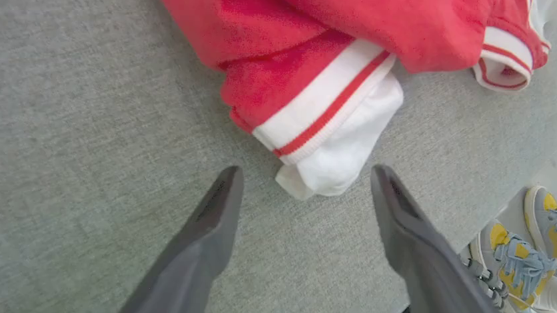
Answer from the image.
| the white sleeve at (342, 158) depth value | 0.119 metres. |
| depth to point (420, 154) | 0.178 metres. |
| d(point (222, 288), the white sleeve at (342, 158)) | 0.069 metres. |
